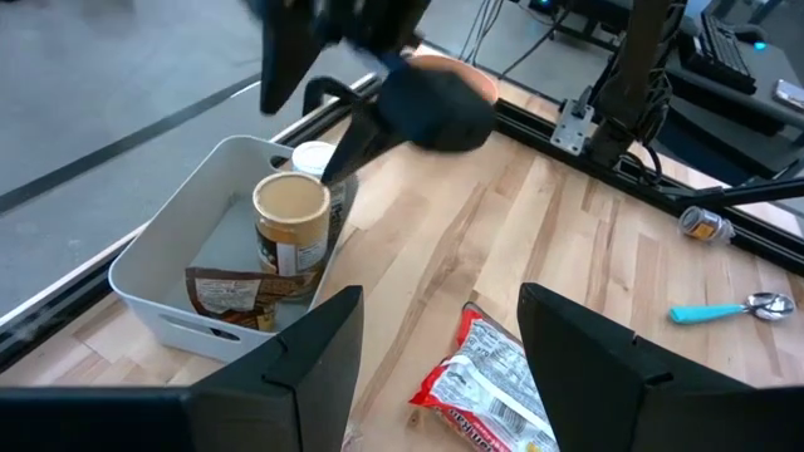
**Question:** Would you say the red snack pouch at (495,384) is left or right of the gripper?
**Answer:** right

**Question:** How much up-down offset separates the red snack pouch at (495,384) from the TCP's approach line in the tool frame (centimetres)? Leave out the unit. Positive means up.
**Answer:** -18.0

**Question:** In the direction the gripper is pointing, how far off is the red snack pouch at (495,384) (centimetres)? Leave out the unit.
**Answer:** 17.6

